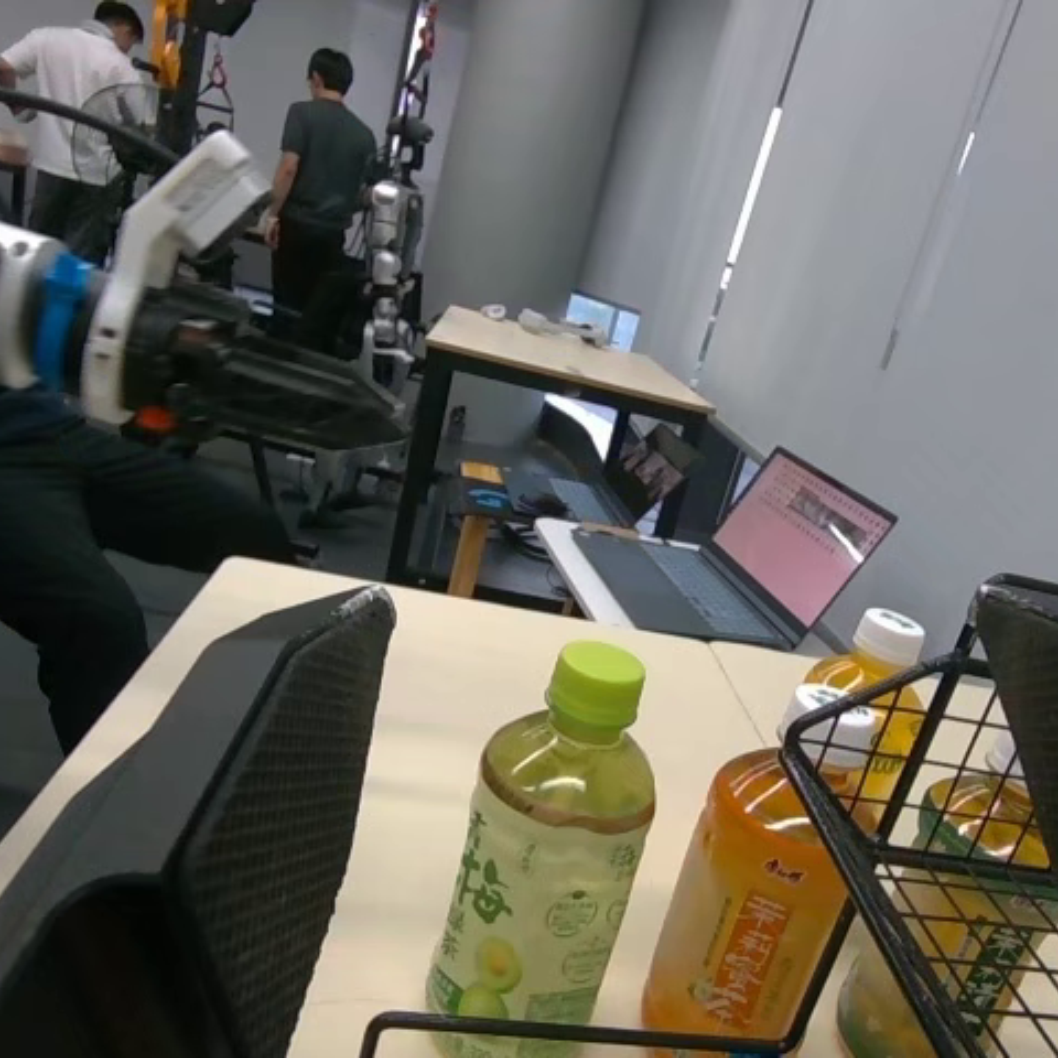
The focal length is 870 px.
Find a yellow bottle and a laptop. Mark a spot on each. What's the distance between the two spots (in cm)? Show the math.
Yellow bottle: pixel (887, 638), depth ≈ 38.8 cm
Laptop: pixel (799, 534), depth ≈ 126.1 cm
Gap in the image plane ≈ 14.2 cm
Depth gap = 126.1 - 38.8 = 87.3 cm
Straight-line distance = sqrt(gap in the image plane^2 + depth gap^2) = sqrt(14.2^2 + 87.3^2) = 88.4 cm
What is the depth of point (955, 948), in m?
0.320
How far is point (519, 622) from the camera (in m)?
0.680
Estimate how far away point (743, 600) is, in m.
1.244
